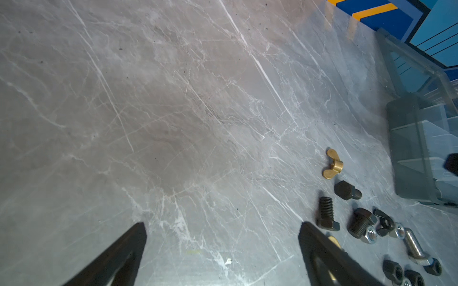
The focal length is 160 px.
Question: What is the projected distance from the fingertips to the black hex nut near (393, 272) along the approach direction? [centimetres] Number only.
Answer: 7.1

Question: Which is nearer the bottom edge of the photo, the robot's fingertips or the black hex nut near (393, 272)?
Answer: the black hex nut near (393, 272)

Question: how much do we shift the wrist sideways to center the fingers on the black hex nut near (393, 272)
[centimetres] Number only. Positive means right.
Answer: +26.1

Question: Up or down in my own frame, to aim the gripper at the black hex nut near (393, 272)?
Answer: down

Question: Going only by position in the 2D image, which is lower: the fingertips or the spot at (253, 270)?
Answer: the spot at (253, 270)

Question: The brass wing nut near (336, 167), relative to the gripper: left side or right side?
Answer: right

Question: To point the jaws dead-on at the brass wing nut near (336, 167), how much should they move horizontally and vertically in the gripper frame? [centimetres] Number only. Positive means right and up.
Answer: [+17.8, -6.1]

